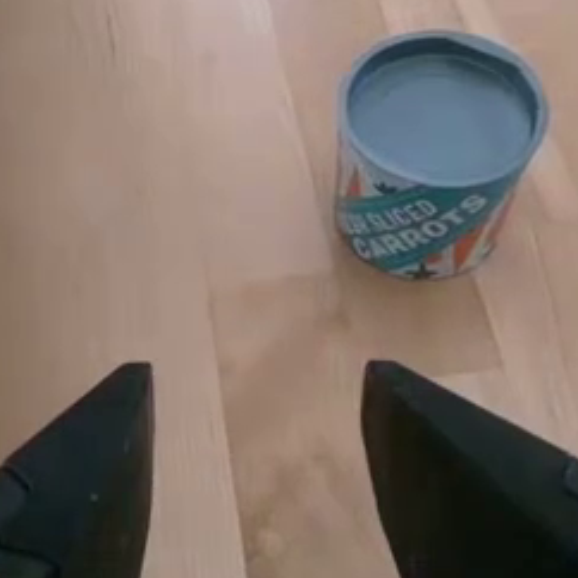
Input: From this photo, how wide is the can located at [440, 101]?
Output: ~2.2 in
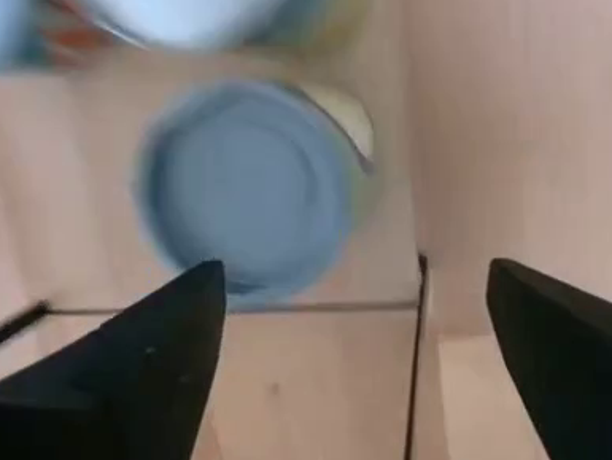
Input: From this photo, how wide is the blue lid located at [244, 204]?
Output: ~2.4 in
